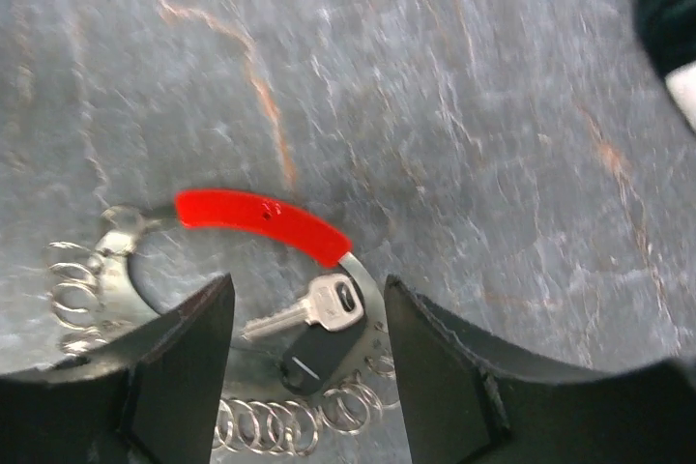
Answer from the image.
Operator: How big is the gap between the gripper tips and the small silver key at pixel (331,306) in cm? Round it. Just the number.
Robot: 5
